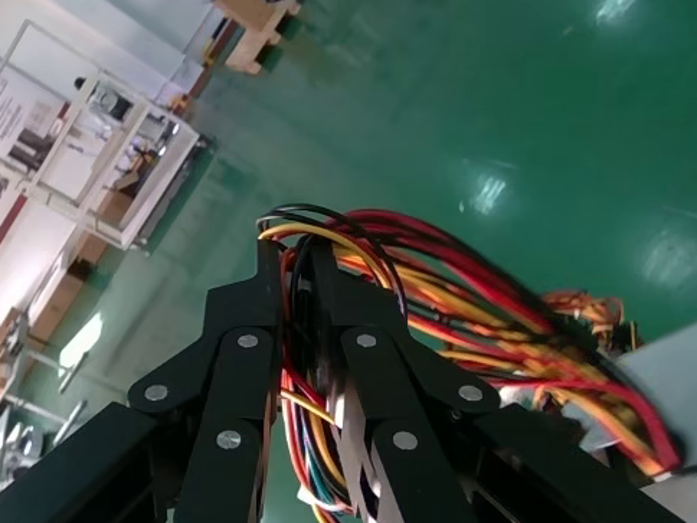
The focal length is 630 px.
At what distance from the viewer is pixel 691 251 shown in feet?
5.883

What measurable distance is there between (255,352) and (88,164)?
7401 mm

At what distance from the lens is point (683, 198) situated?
1.876 metres

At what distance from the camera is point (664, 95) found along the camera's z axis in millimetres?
2062

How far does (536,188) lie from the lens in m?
2.352

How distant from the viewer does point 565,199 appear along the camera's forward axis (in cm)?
222.5

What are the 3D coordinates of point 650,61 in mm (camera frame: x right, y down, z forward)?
(959, -647, 2163)

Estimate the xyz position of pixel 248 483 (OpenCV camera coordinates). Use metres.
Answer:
(-0.014, 0.030, 0.085)

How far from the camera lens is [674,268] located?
1.811m

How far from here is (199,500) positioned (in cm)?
8.1

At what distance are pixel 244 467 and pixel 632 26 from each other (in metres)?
2.541

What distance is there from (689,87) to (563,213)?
1.651 ft

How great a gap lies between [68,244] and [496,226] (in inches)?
244.84

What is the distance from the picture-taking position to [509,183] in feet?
8.104

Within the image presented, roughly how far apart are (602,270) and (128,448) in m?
2.047

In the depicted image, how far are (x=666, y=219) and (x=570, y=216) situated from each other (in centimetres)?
32.5

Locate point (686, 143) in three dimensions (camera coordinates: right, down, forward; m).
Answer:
(0.952, -0.338, 1.935)

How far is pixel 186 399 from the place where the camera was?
10.4 centimetres
